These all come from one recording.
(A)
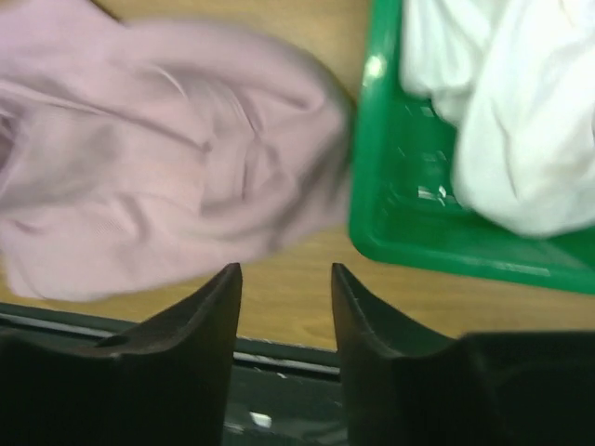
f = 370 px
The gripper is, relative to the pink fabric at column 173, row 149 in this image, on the right.
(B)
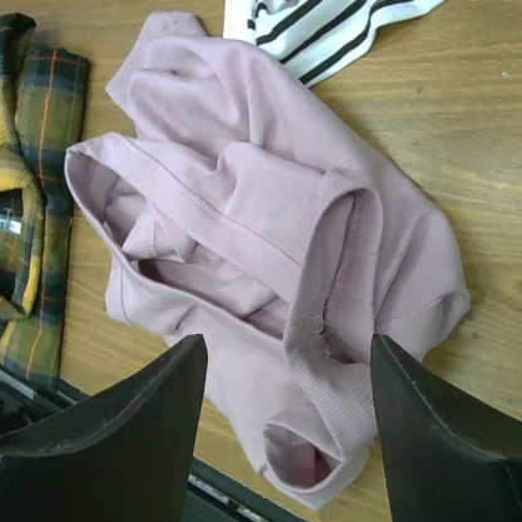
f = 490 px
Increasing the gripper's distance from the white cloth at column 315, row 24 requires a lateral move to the left.
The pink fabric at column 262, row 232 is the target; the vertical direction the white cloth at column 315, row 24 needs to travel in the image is down.
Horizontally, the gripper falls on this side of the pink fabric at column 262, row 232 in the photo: right
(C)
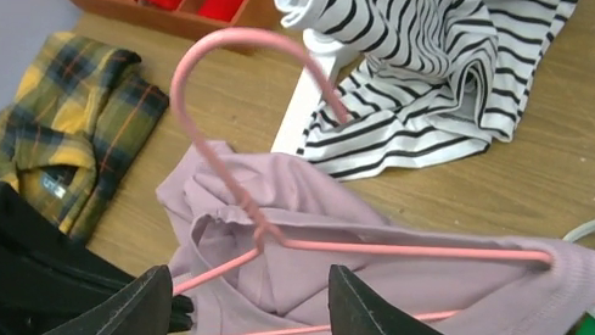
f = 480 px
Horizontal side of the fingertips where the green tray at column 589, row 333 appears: right
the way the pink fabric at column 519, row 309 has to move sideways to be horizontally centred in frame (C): left.
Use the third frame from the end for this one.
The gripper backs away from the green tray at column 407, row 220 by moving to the left.
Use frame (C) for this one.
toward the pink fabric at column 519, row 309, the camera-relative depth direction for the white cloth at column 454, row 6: closer
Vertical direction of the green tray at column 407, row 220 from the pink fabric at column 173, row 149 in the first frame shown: down
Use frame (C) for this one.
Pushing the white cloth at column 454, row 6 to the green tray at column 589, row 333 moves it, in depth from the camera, closer
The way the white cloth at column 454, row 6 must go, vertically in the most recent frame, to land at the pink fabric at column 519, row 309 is down.
